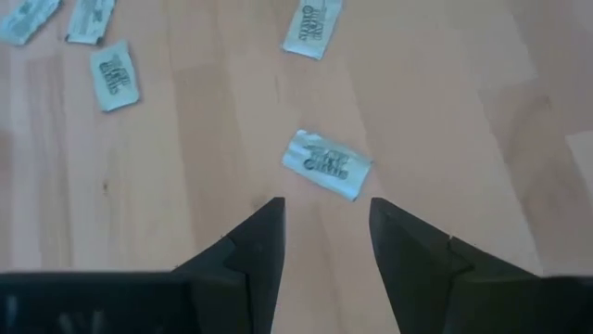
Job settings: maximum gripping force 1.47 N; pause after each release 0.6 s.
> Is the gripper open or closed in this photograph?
The gripper is open.
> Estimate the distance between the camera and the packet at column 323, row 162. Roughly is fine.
23 cm
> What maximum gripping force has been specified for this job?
1.47 N
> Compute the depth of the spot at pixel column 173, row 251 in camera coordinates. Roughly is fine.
21 cm
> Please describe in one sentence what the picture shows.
A pair of dark gripper fingers is positioned over a light wooden surface on which several small, pale blue-green packets with dark printing are scattered.
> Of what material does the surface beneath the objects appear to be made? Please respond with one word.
Wood
